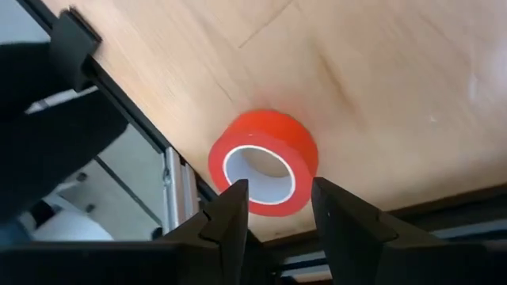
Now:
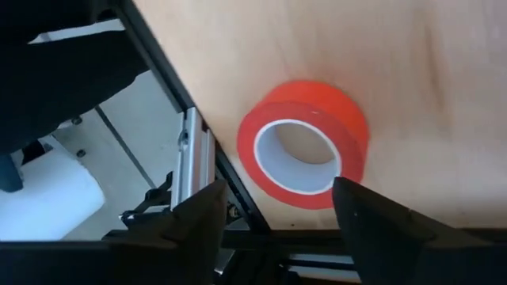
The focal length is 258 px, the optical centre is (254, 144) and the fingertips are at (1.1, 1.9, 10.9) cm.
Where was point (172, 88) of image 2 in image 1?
[150, 133]
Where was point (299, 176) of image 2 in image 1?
[268, 190]
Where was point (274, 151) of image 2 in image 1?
[242, 172]
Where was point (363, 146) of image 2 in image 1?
[311, 154]
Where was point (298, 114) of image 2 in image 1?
[250, 140]
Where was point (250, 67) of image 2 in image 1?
[206, 108]
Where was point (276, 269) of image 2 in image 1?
[269, 278]
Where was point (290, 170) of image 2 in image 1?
[260, 186]
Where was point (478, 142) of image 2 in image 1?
[391, 133]
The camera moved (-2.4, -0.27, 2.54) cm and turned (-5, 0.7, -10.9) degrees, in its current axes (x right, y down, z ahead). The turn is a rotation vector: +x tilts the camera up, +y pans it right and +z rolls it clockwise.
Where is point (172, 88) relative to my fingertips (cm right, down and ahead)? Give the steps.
In image 1: (150, 133)
Lens distortion: small
Without the rotation = (150, 133) rotated by (5, -0.7, 10.9) degrees = (151, 90)
Parallax in x = 151 - 172 = -21 px
Pixels from centre = 151 - 254 = -103 px
Depth = (focal length * move right - pixels from centre * move ahead) / parallax = (258 * (-2.4) - (-103) * 2.54) / (-21) = (-619.2 - (-261.62)) / (-21) = -357.58 / (-21) = 17.0 cm
Right of the camera = (x - centre x) * depth / focal length = (172 - 254) * 17.0 / 258 = -5.4 cm
Down from the camera = (y - centre y) * depth / focal length = (88 - 144) * 17.0 / 258 = -3.7 cm
From the fingertips = (right, down, depth) - fingertips = (-5.4, -3.7, 17.0) - (1.1, 1.9, 10.9) = (-6.5, -5.6, 6.1) cm
Between the fingers? no
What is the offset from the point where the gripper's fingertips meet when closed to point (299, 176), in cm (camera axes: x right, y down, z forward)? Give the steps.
In image 1: (268, 190)
Lens distortion: small
Without the rotation = (268, 190) rotated by (5, -0.7, 10.9) degrees = (258, 169)
Parallax in x = 258 - 299 = -41 px
Pixels from centre = 258 - 254 = 4 px
Depth = (focal length * move right - pixels from centre * move ahead) / parallax = (258 * (-2.4) - 4 * 2.54) / (-41) = (-619.2 - 10.16) / (-41) = -629.36 / (-41) = 15.4 cm
Right of the camera = (x - centre x) * depth / focal length = (299 - 254) * 15.4 / 258 = 2.7 cm
Down from the camera = (y - centre y) * depth / focal length = (176 - 144) * 15.4 / 258 = 1.9 cm
From the fingertips = (right, down, depth) - fingertips = (2.7, 1.9, 15.4) - (1.1, 1.9, 10.9) = (1.6, 0.0, 4.5) cm
Between the fingers? no
